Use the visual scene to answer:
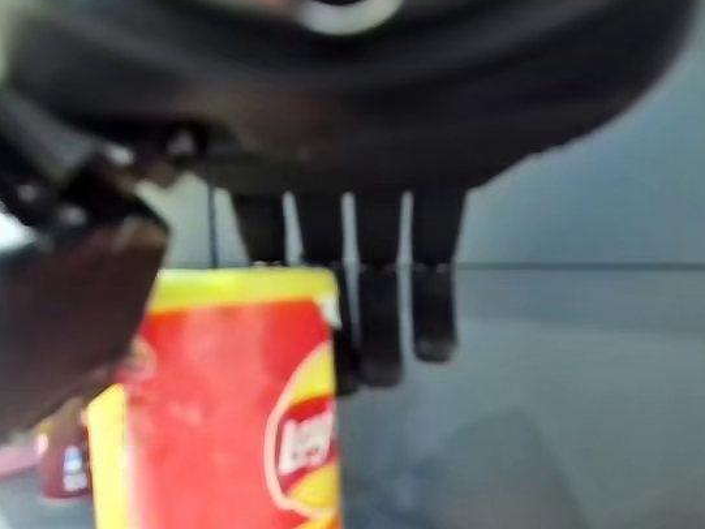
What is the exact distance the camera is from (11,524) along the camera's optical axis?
290 millimetres

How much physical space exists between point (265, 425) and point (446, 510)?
0.810ft

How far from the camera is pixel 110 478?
213mm

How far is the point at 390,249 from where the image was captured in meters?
0.103

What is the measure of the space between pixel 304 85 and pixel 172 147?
26 mm

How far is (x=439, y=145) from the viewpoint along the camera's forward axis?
6.1 cm

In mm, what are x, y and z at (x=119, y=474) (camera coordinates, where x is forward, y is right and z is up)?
(208, -124, -112)

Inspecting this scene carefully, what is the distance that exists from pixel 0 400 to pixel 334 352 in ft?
0.213

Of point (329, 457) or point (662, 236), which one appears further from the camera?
point (662, 236)

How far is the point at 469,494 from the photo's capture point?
0.256m

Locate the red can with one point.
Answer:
[233,434]

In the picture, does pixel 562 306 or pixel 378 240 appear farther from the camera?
pixel 562 306

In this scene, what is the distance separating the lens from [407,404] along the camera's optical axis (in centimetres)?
29.1

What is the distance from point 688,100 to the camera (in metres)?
0.194

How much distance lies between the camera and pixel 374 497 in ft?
1.007

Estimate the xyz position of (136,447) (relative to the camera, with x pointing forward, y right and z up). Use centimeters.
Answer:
(8.5, -4.7, -4.0)

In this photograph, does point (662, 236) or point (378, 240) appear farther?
point (662, 236)
